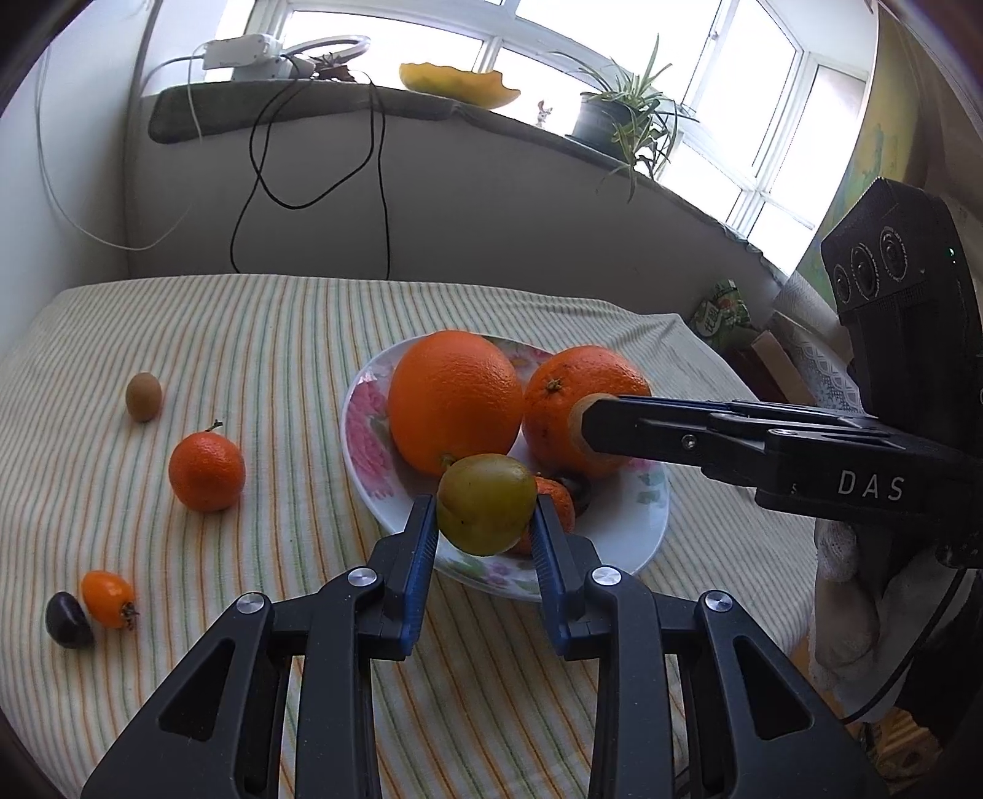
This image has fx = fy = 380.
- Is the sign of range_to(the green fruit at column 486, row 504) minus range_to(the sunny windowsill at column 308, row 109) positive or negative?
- Negative
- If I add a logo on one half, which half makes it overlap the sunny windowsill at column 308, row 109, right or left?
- Left
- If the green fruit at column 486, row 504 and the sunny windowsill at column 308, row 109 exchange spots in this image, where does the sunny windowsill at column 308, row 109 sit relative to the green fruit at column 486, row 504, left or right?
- Right
